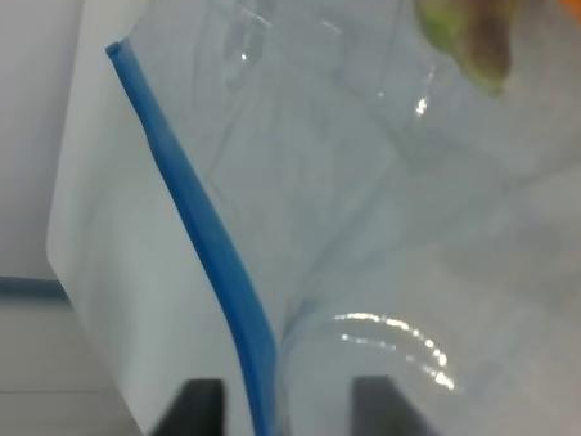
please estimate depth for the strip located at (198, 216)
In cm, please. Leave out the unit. 45.1
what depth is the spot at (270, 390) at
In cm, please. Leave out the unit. 35.3
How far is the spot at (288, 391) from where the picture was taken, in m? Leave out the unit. 0.339
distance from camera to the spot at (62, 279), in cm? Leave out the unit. 71.1
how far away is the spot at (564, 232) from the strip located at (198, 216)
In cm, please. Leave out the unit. 26.5
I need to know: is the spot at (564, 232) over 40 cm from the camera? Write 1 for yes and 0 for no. 0
